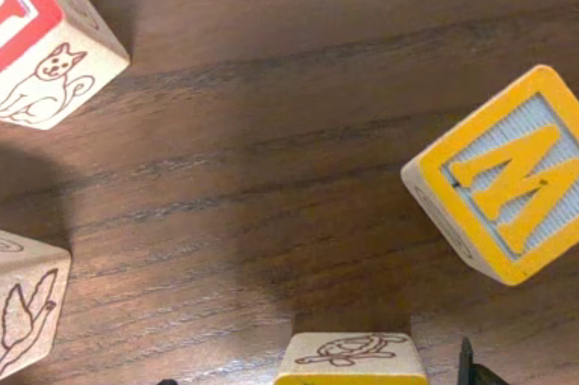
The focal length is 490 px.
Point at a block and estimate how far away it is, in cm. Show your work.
Pixel: (520, 180)
Opposite edges: (470, 114), (569, 246)
Span in the image = sqrt((569 - 470)**2 + (246 - 114)**2) = 165 px
Physical span ~ 3.0 cm
Distance from the camera = focal length * physical span / span in the image = 490 * 3.0 / 165 = 8.9 cm
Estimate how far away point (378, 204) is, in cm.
12.0
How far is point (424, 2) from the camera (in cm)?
11.7
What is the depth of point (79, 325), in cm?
12.9
